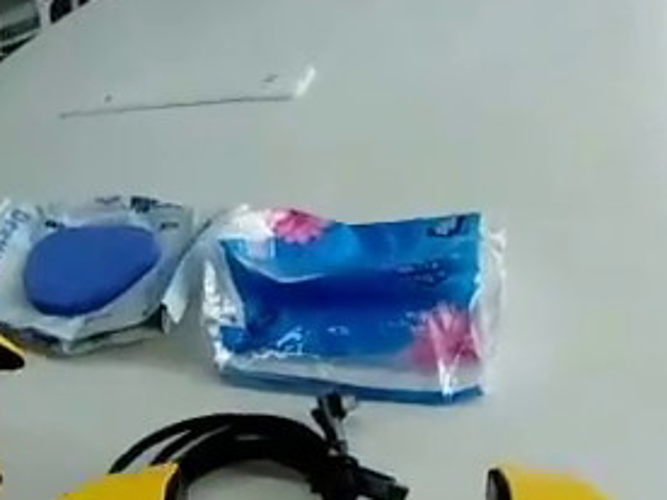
If a person described the blue sponge as being to the left of the blue tissue pack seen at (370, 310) here, did they get it right?
a. no
b. yes
b
Measuring how far the blue sponge is from the blue tissue pack, with the tape's end hooked on the blue sponge, which way does the tape run across the photo: right or left?
a. right
b. left
a
